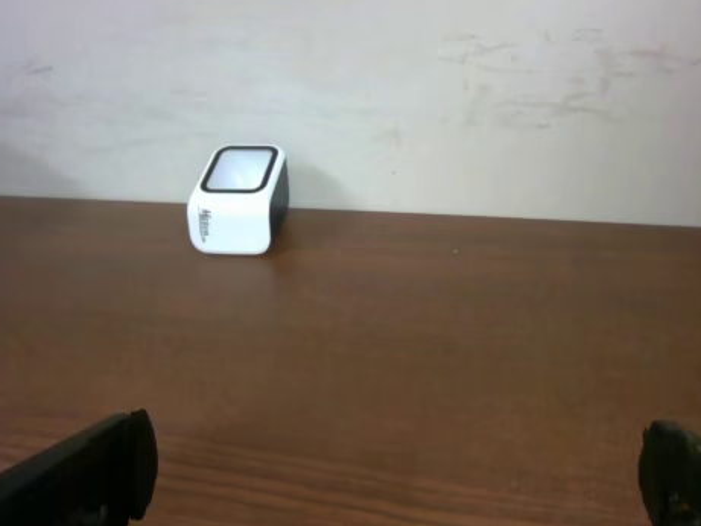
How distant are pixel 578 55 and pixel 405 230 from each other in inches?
10.58

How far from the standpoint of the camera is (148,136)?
666 millimetres

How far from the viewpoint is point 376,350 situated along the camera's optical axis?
15.56 inches

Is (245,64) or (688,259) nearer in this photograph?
(688,259)

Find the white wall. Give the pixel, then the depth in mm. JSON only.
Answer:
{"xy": [390, 84], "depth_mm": 569}

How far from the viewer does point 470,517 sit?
0.861ft

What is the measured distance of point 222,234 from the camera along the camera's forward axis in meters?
0.541

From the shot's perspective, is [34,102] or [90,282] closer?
[90,282]

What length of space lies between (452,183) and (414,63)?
0.487 ft

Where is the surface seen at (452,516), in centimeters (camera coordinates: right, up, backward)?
(5.6, -13.8, -26.4)

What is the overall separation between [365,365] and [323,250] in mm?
205

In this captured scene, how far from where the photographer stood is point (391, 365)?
377mm

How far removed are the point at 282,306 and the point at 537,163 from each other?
34.6 centimetres

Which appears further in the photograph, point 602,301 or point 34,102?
point 34,102

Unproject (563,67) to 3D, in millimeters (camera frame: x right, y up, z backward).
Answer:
(232, 213, -520)

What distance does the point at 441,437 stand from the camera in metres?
0.312

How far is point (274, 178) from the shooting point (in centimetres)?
55.6

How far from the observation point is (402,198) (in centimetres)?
63.1
